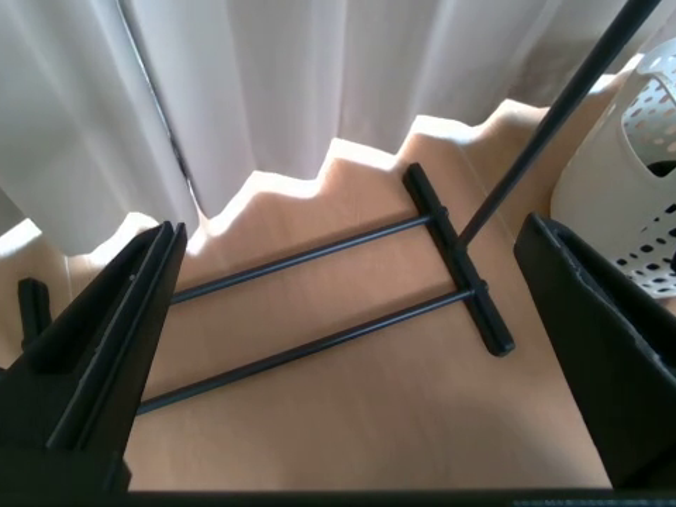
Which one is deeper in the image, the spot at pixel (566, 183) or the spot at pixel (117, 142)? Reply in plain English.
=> Comparing the spot at pixel (566, 183) and the spot at pixel (117, 142), the more distant object is the spot at pixel (566, 183).
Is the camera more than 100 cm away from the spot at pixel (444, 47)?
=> No
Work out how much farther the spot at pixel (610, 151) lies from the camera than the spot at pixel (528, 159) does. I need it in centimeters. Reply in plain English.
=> Measured from the camera, the spot at pixel (610, 151) sits behind the spot at pixel (528, 159) by 10.7 cm.
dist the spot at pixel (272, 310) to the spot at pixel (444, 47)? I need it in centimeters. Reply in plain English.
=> The spot at pixel (444, 47) lies at a distance from the spot at pixel (272, 310) of about 55.0 cm.
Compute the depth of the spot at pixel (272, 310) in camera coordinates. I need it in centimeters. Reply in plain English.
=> Looking through the camera, the spot at pixel (272, 310) is about 81.8 cm away.
